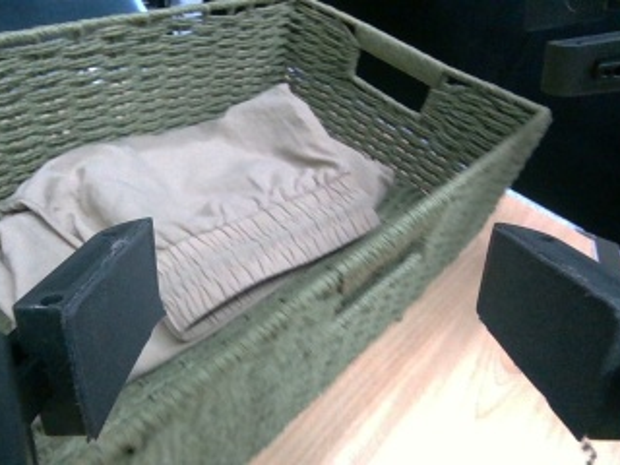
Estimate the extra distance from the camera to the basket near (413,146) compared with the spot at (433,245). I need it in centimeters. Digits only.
13.0

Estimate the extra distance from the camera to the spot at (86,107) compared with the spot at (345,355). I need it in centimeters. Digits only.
6.4

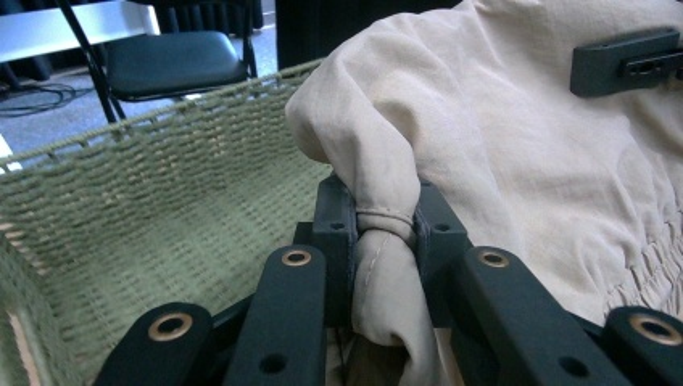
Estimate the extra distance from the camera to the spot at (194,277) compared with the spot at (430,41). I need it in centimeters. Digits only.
16.3

